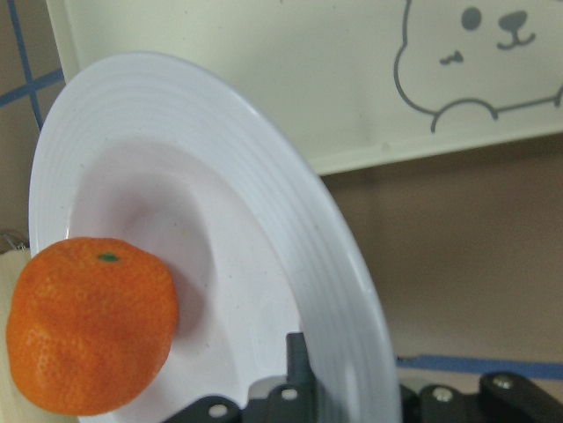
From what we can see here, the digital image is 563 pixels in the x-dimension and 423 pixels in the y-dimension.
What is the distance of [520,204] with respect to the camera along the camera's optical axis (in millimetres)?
205

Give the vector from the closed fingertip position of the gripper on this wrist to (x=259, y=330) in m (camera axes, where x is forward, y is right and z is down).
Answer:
(0.017, -0.022, -0.006)

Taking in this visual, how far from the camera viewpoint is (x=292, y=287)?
0.117 m

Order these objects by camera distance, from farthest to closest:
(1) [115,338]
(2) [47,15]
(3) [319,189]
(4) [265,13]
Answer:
1. (2) [47,15]
2. (4) [265,13]
3. (1) [115,338]
4. (3) [319,189]

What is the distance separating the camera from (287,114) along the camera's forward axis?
0.831ft

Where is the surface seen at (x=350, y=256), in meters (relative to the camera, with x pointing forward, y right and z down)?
(0.107, 0.018, 0.012)

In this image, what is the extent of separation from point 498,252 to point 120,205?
19.1 cm

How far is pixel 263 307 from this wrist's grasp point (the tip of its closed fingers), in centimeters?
2.9

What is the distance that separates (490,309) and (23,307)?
0.728 feet

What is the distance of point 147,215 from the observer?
19.0 cm

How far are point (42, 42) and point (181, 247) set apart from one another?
0.893 feet

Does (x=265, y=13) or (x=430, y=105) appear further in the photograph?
(x=265, y=13)

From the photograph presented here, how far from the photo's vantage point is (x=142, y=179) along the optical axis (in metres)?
0.173

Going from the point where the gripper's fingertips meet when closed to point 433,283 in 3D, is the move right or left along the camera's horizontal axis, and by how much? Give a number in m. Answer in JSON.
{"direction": "right", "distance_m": 0.073}

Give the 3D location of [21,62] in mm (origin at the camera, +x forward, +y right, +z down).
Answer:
(365, -235, -134)

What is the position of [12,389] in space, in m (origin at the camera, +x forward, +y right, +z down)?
(0.457, -0.305, 0.201)

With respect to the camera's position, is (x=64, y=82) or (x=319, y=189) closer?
(x=319, y=189)

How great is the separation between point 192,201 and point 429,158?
0.425ft

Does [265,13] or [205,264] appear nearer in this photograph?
[205,264]

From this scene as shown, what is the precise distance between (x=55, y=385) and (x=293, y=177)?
11.9cm

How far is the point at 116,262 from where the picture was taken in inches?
6.81

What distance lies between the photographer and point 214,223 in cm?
17.4

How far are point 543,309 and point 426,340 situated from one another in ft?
0.210

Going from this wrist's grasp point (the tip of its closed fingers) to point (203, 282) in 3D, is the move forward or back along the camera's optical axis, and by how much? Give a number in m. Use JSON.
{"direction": "forward", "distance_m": 0.031}

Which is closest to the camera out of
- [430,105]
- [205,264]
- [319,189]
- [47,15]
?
[319,189]

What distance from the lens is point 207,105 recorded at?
128mm

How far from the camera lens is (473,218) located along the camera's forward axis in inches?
8.52
